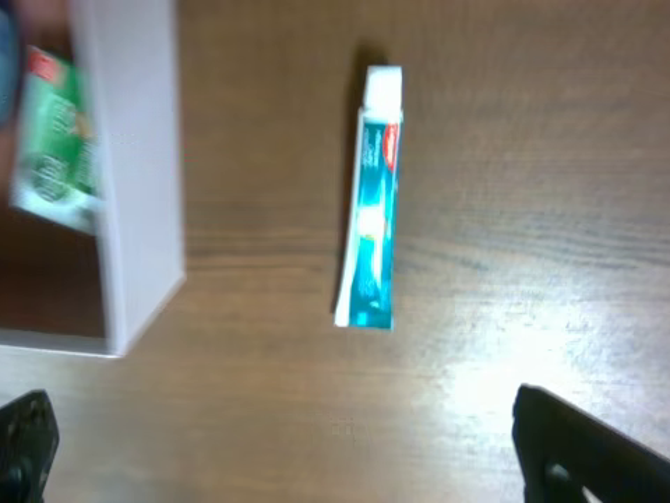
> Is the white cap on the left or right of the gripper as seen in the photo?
Right.
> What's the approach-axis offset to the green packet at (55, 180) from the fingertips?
~15.7 centimeters.
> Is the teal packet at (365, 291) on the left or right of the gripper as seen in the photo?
Right.
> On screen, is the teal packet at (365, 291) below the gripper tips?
No.
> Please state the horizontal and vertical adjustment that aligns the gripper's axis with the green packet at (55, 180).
Left by 11.4 centimeters and up by 0.6 centimeters.
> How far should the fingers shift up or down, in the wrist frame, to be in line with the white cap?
Up by 4.8 centimeters.
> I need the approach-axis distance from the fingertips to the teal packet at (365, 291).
~15.5 centimeters.
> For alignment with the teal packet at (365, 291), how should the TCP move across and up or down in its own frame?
Right by 5.2 centimeters and down by 5.8 centimeters.
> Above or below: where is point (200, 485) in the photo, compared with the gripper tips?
Below.
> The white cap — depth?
~21.7 centimeters.
